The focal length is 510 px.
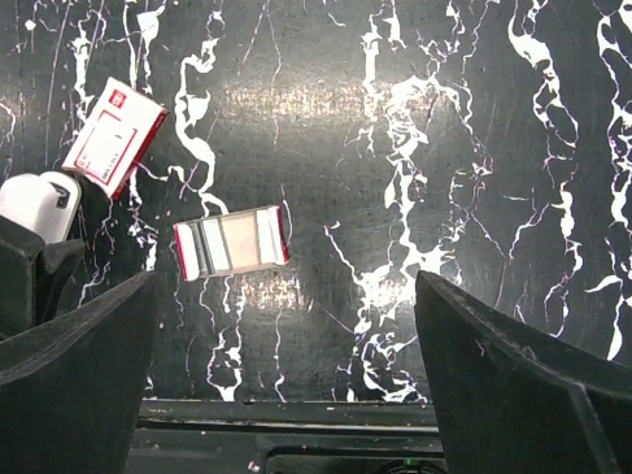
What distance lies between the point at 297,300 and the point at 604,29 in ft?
0.85

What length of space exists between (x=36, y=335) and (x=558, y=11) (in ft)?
1.13

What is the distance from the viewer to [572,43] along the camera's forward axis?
0.32 m

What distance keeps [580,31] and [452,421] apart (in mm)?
297

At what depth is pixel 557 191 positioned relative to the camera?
334mm

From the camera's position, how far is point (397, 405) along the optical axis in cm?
35.4

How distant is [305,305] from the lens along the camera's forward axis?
0.34m

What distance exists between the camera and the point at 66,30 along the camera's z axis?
0.32 meters

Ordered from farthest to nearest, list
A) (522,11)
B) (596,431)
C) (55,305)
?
(522,11)
(55,305)
(596,431)

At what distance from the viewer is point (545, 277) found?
0.34m

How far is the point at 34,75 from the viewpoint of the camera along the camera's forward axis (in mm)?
325

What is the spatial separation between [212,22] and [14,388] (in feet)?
0.98

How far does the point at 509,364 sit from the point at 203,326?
28.3 cm

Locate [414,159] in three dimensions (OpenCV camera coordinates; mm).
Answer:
(64, -51, 332)

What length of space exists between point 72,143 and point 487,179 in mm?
276

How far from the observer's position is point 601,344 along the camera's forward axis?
347mm

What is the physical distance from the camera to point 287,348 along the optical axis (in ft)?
1.14

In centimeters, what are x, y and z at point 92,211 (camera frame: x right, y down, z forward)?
(-15.1, -1.8, 33.7)

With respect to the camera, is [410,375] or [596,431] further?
[410,375]

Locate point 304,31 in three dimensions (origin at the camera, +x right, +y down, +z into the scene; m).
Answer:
(-0.008, -0.132, 0.322)

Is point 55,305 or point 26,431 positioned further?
point 55,305

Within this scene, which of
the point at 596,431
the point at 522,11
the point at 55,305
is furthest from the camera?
the point at 522,11

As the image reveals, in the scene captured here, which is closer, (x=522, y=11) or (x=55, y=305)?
(x=55, y=305)
